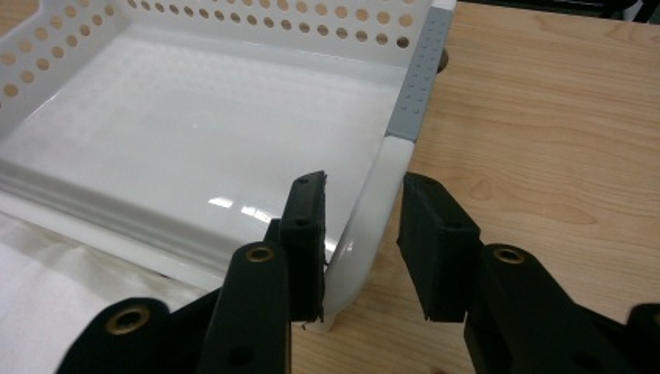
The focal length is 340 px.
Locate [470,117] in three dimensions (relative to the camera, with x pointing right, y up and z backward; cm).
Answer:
(9.3, 4.5, -22.3)

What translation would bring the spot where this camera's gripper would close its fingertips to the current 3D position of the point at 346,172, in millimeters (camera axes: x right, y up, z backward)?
(1, 15, -92)

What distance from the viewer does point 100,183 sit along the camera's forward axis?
0.700 feet

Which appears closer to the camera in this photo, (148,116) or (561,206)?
(561,206)

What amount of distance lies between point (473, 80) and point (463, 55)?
1.11 inches

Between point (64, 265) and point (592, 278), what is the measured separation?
0.888 ft

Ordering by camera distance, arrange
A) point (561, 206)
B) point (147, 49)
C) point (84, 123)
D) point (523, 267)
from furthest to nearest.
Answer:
point (147, 49)
point (84, 123)
point (561, 206)
point (523, 267)

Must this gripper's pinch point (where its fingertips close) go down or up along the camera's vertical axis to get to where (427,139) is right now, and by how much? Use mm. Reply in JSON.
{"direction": "up", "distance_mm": 37}

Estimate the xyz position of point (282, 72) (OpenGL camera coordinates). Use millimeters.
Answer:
(-36, 87, -258)

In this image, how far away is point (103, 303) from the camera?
171mm

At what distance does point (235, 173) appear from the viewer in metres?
0.210

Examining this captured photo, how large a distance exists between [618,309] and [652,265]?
31mm

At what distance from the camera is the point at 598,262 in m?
0.166

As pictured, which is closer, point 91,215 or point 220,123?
point 91,215

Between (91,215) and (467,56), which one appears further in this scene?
(467,56)

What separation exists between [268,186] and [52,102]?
0.198m

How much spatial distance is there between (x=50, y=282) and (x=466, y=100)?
0.887 ft

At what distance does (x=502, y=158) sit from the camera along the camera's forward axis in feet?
0.669

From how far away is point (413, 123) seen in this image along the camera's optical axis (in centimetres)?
12.7

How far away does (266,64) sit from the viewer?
0.265m

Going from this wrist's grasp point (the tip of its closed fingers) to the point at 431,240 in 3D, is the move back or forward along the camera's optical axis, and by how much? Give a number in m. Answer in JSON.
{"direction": "back", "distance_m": 0.037}

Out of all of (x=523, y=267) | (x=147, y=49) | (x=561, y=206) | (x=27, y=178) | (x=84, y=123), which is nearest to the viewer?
(x=523, y=267)

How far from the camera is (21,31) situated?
0.238 m

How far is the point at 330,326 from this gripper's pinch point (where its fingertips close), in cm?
7.7

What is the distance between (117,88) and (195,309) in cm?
26.3

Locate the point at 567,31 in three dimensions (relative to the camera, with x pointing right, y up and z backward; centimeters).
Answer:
(18.6, 12.1, -26.2)

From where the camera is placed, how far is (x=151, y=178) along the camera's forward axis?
0.698 ft
